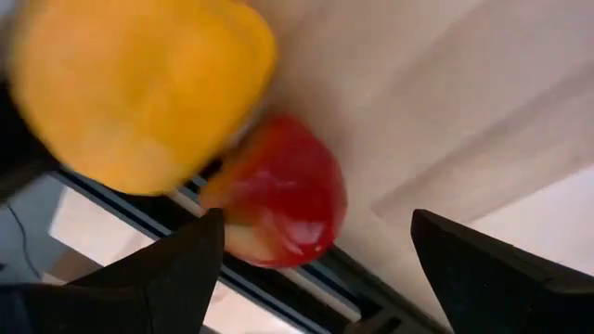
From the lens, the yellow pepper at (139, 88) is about 8.8 centimetres away.
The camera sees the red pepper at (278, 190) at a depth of 12.2 centimetres.
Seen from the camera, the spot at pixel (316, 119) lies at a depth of 14.5 centimetres.
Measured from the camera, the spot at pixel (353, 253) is 19.4 centimetres away.
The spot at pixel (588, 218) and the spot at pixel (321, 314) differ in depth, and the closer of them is the spot at pixel (588, 218).
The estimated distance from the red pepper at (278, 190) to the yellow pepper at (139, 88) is 6.1 centimetres.
